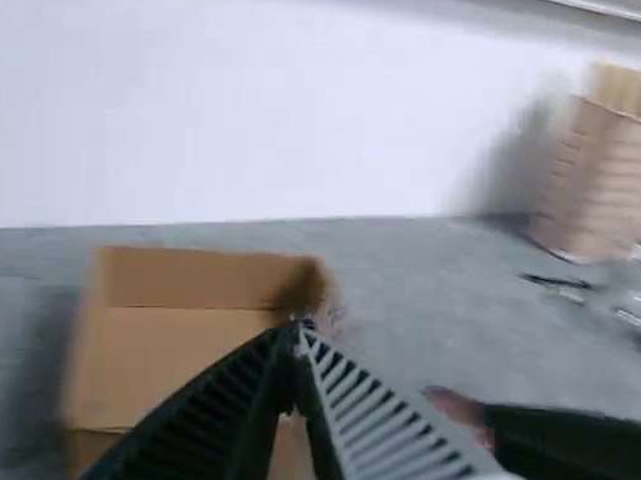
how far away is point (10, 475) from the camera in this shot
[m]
0.278 metres
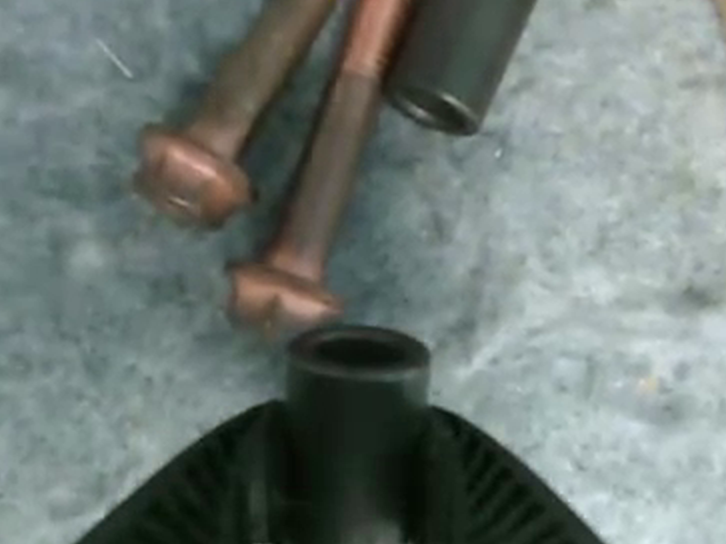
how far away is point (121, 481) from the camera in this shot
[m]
0.147 metres
